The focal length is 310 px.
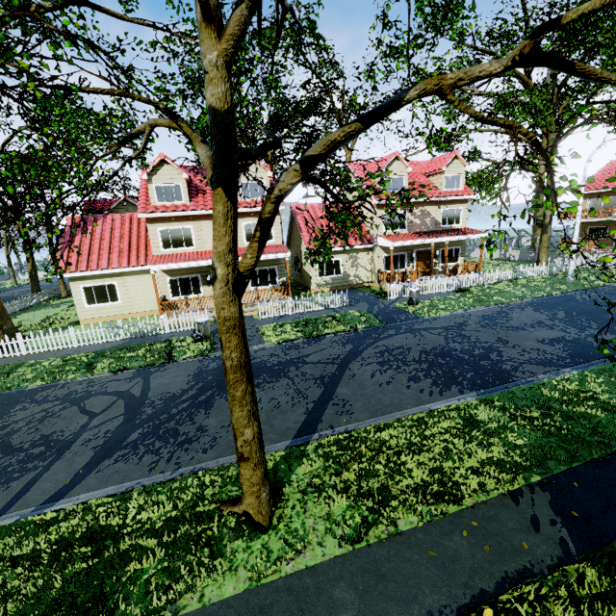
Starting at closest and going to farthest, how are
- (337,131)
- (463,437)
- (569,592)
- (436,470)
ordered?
1. (337,131)
2. (569,592)
3. (436,470)
4. (463,437)

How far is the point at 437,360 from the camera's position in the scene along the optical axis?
11281 mm

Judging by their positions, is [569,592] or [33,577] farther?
[33,577]

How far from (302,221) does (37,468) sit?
19811 mm

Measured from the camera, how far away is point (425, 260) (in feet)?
79.8

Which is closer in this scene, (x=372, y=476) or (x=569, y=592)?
(x=569, y=592)

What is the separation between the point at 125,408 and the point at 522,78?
32.1 meters

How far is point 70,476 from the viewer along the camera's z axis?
6969mm

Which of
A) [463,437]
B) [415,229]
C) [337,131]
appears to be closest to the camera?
[337,131]

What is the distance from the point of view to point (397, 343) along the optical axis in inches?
519

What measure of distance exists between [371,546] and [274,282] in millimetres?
17566

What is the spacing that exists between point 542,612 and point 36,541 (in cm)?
781

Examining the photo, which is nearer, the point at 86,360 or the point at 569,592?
the point at 569,592

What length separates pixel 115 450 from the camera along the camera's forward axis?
772 centimetres

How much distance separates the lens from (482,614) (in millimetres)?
3924

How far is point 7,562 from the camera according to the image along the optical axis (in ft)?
16.8

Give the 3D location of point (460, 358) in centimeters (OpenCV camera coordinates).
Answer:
(560, 185, 1130)

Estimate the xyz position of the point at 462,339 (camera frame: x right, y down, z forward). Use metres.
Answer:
(6.54, 1.32, 13.03)

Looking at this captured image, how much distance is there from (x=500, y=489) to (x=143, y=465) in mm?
7490

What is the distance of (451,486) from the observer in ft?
19.0

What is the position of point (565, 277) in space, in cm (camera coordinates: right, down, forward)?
(1833, -216, 2192)

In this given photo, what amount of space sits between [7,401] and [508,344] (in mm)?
18523

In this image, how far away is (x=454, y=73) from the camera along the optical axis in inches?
130
